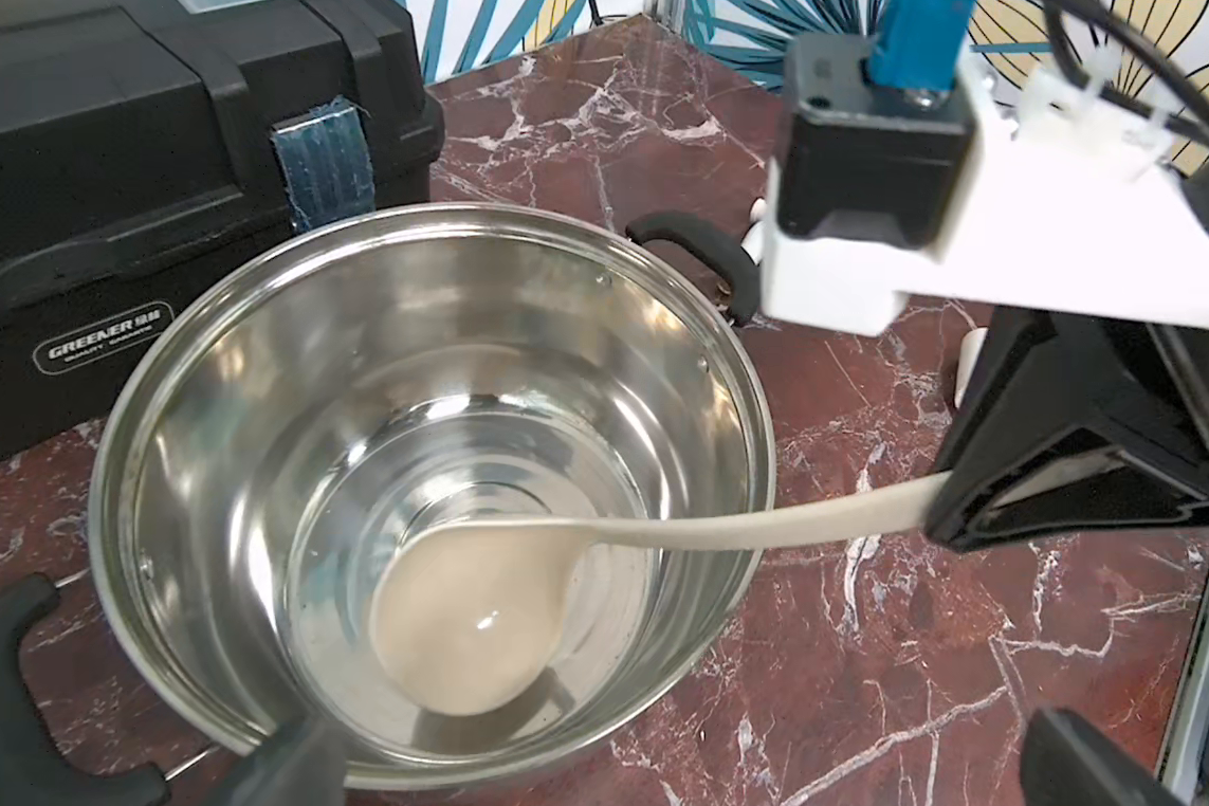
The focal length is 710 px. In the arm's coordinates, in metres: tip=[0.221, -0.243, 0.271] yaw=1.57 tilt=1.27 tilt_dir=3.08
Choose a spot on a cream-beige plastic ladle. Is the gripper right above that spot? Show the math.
Cream-beige plastic ladle: pixel (473, 630)
Spot straight below the gripper: below the image
Offset right in the image ≈ -0.050 m
Offset up in the image ≈ 0.101 m
Image right, in the arm's axes = (cos(yaw), sin(yaw)) = (cos(1.57), sin(1.57)) = (0.001, 1.000)
Image up, in the arm's axes = (-sin(yaw), cos(yaw)) = (-1.000, 0.001)
Move = offset right × image right + offset up × image up = -0.050 × (0.001, 1.000) + 0.101 × (-1.000, 0.001) = (-0.101, -0.050) m
Goal = tip + move = (0.221, -0.243) + (-0.101, -0.050) = (0.120, -0.293) m
Distance to move = √((-0.101)² + (-0.050)²) = 0.113 m
Lined up (within 0.02 m)? 0.113 ≥ 0.02, so no
